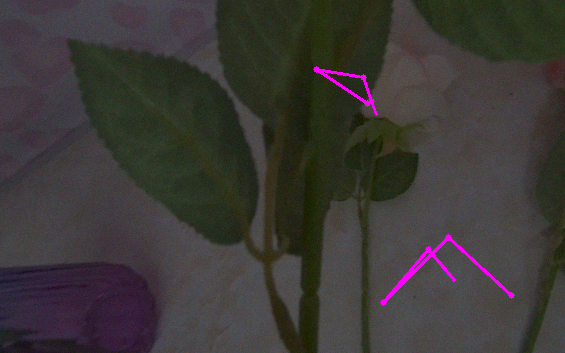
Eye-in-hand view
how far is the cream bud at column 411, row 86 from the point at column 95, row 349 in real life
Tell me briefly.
Best guess: 297 mm.
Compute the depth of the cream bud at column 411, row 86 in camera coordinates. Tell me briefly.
269 mm.
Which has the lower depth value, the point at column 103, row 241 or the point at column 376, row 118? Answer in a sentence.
The point at column 376, row 118 is nearer the lens.
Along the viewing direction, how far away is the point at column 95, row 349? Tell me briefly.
287 mm or so.
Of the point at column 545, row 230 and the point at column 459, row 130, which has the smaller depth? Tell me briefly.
Looks like the point at column 545, row 230.
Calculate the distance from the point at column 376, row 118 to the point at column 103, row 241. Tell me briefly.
Best guess: 302 mm.
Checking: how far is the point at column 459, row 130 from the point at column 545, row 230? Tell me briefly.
Somewhere around 90 mm.
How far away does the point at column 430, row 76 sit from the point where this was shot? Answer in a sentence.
I'd estimate 270 mm.
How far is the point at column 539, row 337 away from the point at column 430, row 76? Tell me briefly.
About 180 mm, straight-line.
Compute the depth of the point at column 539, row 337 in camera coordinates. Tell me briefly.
About 233 mm from the camera.
